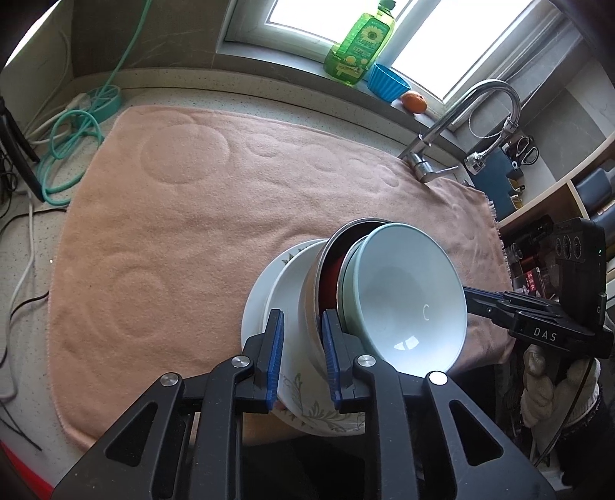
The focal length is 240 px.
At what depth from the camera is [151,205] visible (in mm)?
213

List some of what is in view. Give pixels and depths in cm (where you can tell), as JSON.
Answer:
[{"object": "green soap bottle", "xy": [361, 42]}, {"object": "orange fruit", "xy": [414, 103], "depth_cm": 48.4}, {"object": "steel bowl", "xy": [313, 307], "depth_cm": 13.4}, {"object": "blue cup", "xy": [386, 80], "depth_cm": 42.1}, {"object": "peach towel", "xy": [215, 215], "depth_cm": 23.9}, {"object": "white plate", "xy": [251, 307], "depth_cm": 19.2}]

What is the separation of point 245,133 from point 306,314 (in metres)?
0.29

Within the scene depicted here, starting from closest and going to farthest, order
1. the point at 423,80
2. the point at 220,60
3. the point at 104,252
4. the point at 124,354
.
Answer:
1. the point at 124,354
2. the point at 104,252
3. the point at 220,60
4. the point at 423,80

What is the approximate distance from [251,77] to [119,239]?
39.8 cm

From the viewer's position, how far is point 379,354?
0.11m

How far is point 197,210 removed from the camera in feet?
0.76

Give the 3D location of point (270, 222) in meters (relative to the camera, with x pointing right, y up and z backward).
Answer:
(-0.037, 0.037, -0.261)

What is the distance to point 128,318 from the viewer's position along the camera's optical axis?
0.17 metres

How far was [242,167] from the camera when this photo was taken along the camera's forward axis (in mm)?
277

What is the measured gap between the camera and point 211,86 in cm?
36.9

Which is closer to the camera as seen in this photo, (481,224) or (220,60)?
(220,60)

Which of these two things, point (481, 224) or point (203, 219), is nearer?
point (203, 219)

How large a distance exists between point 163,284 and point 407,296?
21.5cm

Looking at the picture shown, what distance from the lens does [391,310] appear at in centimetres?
16.3

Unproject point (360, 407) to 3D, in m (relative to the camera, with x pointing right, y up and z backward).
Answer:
(0.020, -0.053, -0.068)

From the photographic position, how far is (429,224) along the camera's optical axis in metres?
0.39

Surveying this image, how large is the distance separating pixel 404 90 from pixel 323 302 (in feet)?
1.89
